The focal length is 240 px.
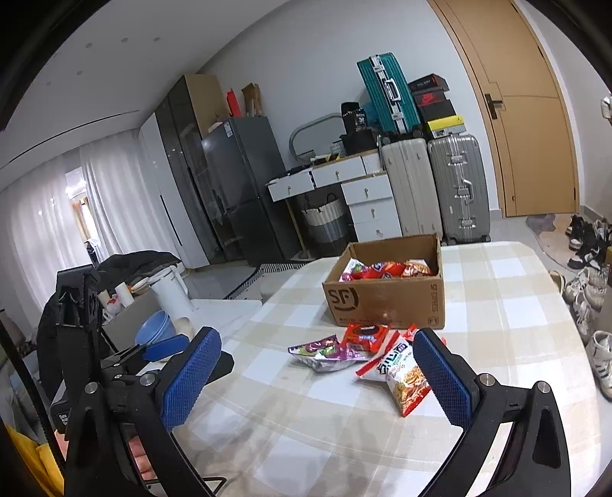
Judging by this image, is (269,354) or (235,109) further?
(235,109)

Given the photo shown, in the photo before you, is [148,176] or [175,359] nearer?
[175,359]

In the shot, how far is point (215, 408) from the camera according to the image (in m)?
0.337

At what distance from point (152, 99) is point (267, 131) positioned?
1956 millimetres

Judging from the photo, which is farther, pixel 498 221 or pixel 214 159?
pixel 214 159

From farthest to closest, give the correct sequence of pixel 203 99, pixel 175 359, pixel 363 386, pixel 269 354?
pixel 203 99, pixel 269 354, pixel 363 386, pixel 175 359

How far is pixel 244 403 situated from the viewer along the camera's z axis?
1.123 feet

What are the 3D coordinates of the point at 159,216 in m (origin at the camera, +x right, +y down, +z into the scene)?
(-2.519, -0.770, 3.098)

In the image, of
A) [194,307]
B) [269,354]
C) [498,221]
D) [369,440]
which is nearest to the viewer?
[369,440]

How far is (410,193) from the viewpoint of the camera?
1.576 m

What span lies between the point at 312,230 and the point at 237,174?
949 mm

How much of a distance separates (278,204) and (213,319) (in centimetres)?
162.2

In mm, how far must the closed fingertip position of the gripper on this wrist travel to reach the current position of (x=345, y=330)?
338

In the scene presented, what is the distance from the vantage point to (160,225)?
10.298 ft

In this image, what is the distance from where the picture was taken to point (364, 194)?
175.2 cm

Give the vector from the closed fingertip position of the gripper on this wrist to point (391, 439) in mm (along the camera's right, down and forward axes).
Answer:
(93, 181, 93)

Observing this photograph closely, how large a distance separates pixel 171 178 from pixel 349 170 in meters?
2.582

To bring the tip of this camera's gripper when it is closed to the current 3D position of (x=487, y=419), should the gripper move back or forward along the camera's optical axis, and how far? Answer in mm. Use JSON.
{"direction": "back", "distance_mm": 85}

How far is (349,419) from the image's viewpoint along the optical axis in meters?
0.269

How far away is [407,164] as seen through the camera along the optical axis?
1.475 m

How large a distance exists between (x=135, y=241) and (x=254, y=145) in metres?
2.437

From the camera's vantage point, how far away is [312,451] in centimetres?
23.7

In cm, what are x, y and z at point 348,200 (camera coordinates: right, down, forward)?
(25.5, -51.5, 182.1)

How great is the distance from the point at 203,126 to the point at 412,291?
9.275 feet

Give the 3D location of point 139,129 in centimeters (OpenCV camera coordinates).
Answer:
(-297.2, -227.2, 257.7)

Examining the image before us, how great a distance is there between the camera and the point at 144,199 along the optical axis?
2.893 meters

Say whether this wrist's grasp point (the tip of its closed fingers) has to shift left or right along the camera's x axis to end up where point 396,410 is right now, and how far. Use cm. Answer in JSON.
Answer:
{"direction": "right", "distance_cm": 10.6}
